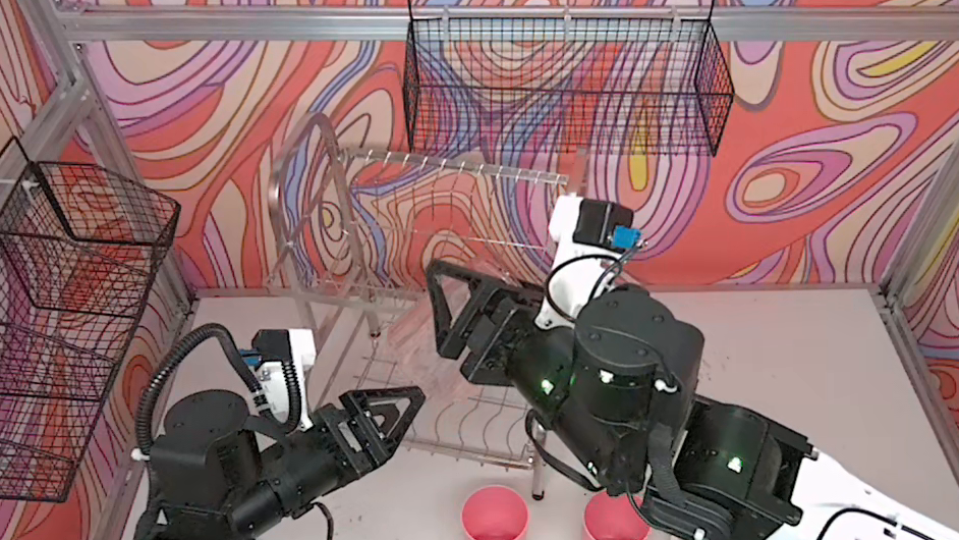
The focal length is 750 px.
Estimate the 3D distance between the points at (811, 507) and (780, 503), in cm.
2.0
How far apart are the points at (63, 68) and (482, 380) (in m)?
0.79
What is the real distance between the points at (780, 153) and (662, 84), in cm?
20.6
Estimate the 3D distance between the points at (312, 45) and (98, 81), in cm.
28.8
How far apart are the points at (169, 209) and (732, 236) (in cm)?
83.5
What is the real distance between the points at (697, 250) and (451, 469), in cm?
56.7
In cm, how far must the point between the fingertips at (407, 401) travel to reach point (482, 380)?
19.4
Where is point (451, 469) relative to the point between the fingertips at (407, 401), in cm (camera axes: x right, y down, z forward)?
1.9, 10.1, 27.9
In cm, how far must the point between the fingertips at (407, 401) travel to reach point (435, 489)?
31.4
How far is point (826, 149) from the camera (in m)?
1.08
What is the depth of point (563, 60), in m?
0.99
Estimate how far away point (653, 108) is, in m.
1.05
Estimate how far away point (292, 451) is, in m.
0.60
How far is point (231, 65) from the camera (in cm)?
98.2
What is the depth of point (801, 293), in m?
1.27
